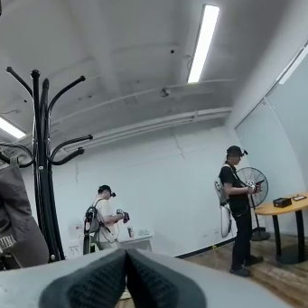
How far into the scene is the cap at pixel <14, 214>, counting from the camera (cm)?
18.2 centimetres
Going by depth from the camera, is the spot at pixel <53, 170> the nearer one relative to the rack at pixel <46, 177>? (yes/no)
no
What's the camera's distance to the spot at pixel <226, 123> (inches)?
144.2 inches
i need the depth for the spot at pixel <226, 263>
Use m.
1.677 metres
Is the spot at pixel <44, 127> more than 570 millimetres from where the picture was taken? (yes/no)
no
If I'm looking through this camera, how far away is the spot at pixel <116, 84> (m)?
3.003 metres
